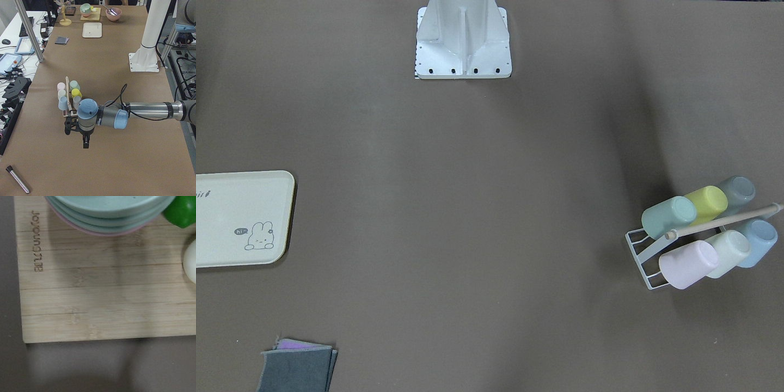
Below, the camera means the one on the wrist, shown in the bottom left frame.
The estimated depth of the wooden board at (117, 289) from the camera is 0.315 meters.
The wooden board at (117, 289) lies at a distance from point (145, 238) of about 0.067 meters.
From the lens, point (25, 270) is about 0.303 meters away.
